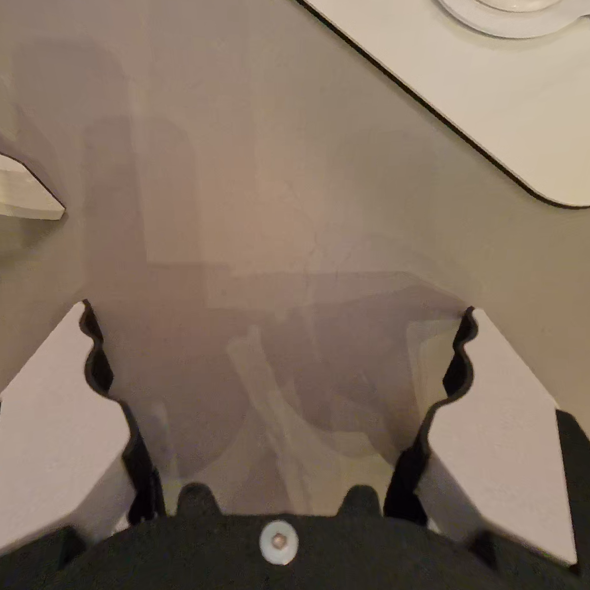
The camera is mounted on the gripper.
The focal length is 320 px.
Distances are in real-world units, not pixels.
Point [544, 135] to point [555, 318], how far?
8.7cm
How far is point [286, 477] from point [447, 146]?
16.7cm
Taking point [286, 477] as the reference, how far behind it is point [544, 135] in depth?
4.3cm
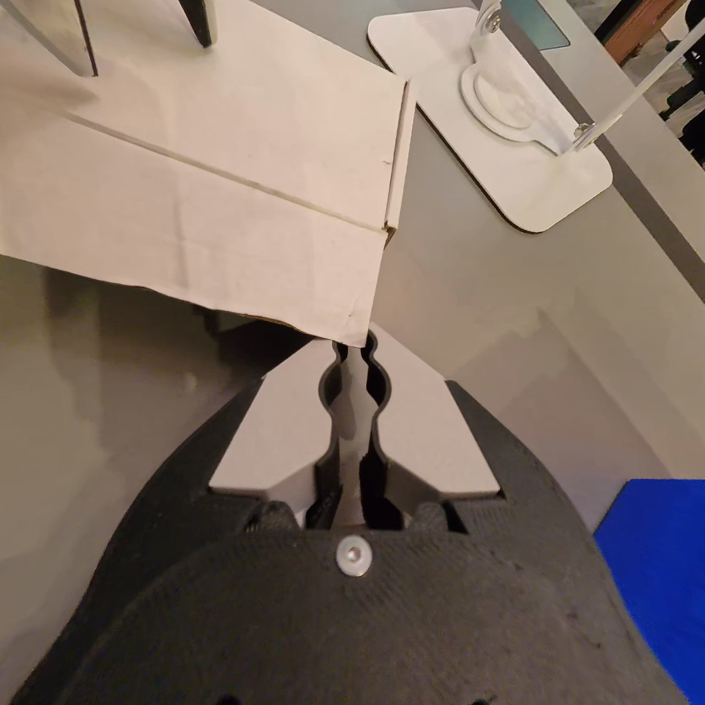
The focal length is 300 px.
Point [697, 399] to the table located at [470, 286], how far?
21.1cm
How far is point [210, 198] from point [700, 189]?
52.1cm
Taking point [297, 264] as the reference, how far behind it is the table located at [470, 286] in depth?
8.6cm
